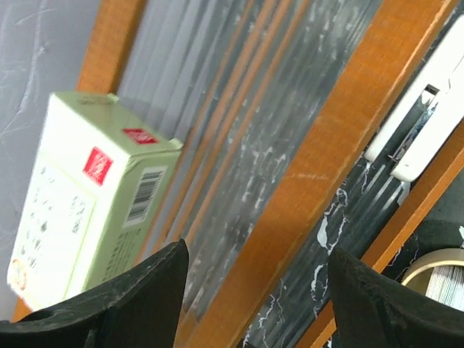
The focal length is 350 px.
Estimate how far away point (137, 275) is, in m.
0.102
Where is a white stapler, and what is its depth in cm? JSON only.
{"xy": [441, 88], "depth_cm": 21.8}
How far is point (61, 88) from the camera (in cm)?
24.9
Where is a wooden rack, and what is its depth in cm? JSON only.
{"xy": [338, 159], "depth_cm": 12.6}
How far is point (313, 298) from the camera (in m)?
0.314
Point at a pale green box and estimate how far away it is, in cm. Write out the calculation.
Pixel: (81, 198)
Edges: (27, 191), (152, 221)
Apparent span = √((152 − 27)² + (221 − 191)²) = 129 px
True span ≈ 6.0 cm
Depth = focal length × true span / apparent span = 350 × 6.0 / 129 = 16.3 cm
